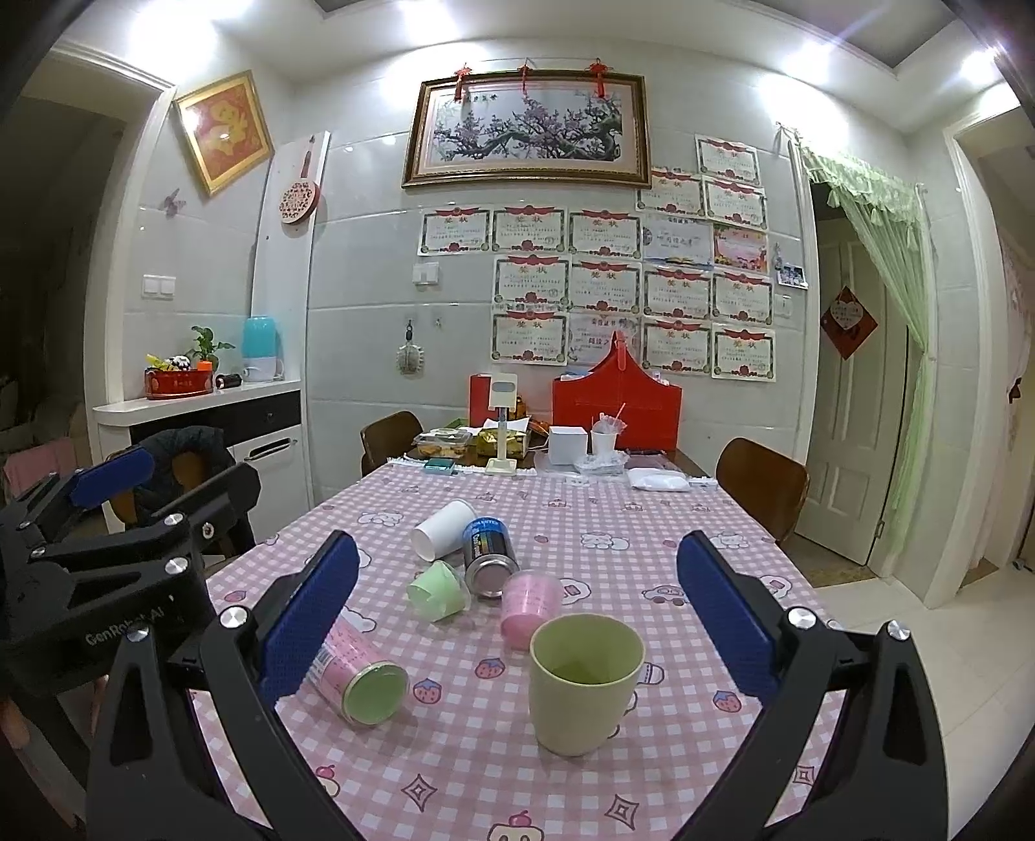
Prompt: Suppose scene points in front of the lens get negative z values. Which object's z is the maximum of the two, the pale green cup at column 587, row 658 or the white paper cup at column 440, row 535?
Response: the pale green cup

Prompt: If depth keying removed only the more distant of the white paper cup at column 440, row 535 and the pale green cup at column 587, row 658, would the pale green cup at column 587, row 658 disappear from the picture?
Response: no

